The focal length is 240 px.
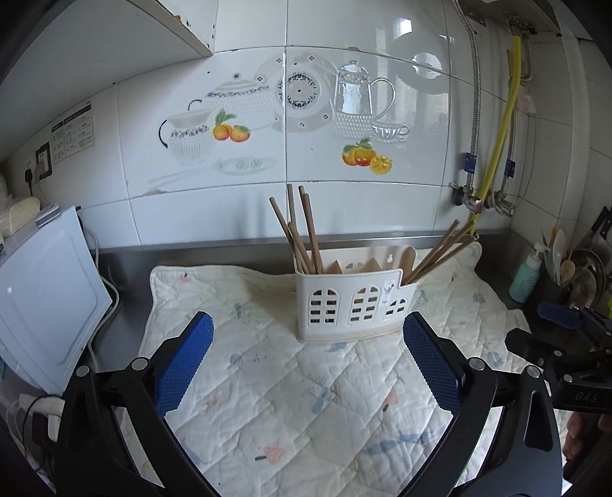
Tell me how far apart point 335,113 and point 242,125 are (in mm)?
158

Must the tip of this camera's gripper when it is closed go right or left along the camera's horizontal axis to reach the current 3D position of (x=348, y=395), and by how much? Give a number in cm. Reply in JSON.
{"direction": "right", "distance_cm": 5.6}

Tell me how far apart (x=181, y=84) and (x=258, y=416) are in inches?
20.80

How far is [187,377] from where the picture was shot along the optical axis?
0.077m

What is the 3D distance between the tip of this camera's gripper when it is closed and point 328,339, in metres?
0.265

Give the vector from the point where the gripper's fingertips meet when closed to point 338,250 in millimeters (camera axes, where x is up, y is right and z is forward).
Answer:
(30, 46, 227)

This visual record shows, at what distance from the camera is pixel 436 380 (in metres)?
0.072

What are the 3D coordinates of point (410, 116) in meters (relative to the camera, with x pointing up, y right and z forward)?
(0.246, 0.193, 0.366)

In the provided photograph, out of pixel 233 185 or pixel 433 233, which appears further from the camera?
pixel 433 233

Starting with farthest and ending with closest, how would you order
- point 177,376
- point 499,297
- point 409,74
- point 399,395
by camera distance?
point 499,297, point 409,74, point 399,395, point 177,376

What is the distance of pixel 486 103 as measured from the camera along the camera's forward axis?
34.8 centimetres

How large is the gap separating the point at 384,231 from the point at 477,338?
0.300 metres

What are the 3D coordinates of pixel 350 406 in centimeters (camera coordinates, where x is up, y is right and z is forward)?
(-21.7, 5.8, 26.5)

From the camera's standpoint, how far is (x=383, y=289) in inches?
12.76

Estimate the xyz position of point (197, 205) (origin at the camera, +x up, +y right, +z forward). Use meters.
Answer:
(0.077, -0.209, 0.404)

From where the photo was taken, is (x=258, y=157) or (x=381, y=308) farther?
(x=258, y=157)

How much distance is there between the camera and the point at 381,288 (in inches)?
12.64

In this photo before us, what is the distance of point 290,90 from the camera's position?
32.8cm

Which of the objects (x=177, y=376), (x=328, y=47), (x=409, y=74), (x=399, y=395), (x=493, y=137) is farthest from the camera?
(x=493, y=137)

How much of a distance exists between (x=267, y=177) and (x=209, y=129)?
0.448 ft

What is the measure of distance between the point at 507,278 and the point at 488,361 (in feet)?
1.176

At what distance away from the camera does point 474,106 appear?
1.042ft

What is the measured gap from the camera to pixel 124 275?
17.09 inches

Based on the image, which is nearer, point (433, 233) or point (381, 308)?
point (381, 308)

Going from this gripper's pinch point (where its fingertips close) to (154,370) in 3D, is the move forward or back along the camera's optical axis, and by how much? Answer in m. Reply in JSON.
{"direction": "back", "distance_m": 0.068}

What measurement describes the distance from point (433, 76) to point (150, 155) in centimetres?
56.5

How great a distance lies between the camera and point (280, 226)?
448 millimetres
